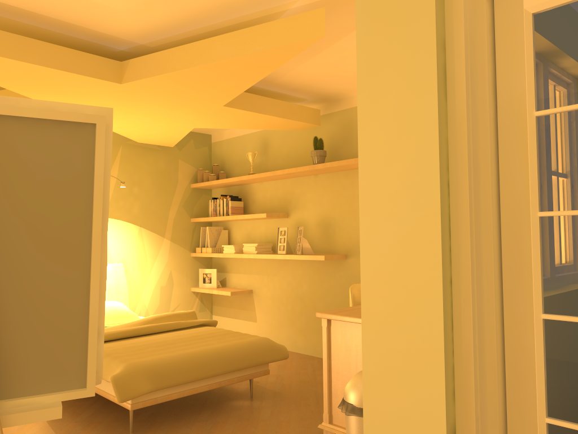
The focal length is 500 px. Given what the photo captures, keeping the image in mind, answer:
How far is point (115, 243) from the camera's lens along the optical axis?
5186 millimetres

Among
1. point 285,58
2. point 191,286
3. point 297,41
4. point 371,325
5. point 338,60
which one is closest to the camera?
point 371,325

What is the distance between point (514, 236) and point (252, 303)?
4059 millimetres

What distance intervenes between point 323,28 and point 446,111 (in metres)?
1.09

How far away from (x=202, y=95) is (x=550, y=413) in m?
2.88

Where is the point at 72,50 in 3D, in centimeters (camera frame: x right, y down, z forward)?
(-133, -102, 307)

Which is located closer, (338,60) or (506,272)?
(506,272)

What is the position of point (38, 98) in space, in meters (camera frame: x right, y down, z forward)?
(-1.79, -0.85, 3.59)

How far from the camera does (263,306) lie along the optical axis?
17.5 ft

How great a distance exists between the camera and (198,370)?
307cm

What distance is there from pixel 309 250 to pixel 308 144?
104 cm

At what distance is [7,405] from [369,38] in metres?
1.64

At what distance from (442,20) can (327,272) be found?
320 cm

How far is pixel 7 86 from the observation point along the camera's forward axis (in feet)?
10.9

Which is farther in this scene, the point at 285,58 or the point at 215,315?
the point at 215,315

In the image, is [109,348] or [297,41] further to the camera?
[109,348]

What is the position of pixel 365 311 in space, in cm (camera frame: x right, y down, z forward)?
(29, 35, 188)

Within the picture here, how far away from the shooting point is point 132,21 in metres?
2.92

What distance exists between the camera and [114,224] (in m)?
5.19

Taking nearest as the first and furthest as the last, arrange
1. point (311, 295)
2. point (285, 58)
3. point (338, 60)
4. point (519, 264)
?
point (519, 264)
point (285, 58)
point (338, 60)
point (311, 295)

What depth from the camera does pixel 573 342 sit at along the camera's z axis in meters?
1.56

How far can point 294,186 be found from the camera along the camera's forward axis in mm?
5030

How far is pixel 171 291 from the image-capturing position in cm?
562
